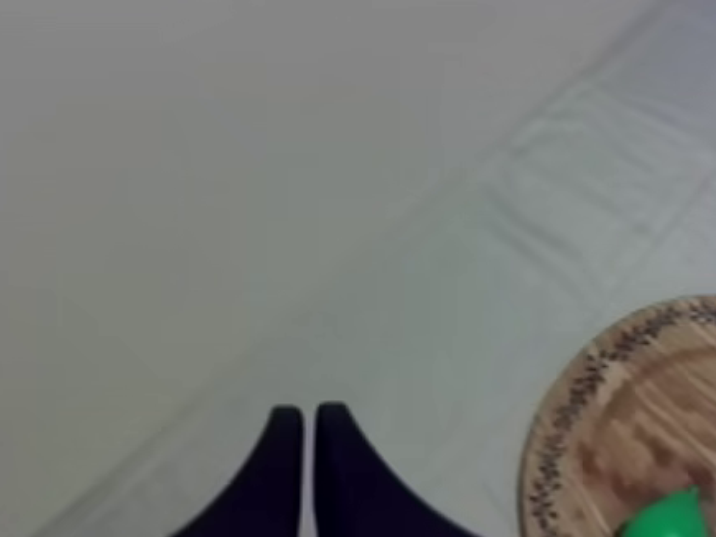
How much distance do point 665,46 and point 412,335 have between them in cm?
52.3

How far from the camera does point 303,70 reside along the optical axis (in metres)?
0.557

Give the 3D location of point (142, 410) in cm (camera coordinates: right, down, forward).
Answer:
(-21.0, 14.1, 59.0)

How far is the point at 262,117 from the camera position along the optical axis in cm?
55.4

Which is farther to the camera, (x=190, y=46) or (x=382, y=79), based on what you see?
(x=382, y=79)

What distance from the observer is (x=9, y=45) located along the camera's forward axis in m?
0.405

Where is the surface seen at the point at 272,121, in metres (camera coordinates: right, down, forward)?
(-0.076, -0.133, 0.560)

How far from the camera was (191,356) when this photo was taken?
604 mm

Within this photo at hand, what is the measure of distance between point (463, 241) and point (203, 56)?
33.2 centimetres

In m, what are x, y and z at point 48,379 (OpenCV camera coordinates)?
(-0.276, 0.101, 0.518)

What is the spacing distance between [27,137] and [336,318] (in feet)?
1.176

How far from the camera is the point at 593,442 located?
501 mm

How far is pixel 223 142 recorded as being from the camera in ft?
1.779

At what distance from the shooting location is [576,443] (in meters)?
0.505

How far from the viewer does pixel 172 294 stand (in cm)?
56.6

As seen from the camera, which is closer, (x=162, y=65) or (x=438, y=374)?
(x=162, y=65)

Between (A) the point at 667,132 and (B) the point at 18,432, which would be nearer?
(B) the point at 18,432

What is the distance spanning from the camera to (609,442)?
19.52 inches

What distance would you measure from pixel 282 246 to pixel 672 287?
38.7 cm

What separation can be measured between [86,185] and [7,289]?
4.35 inches

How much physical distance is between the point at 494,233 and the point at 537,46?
226 millimetres
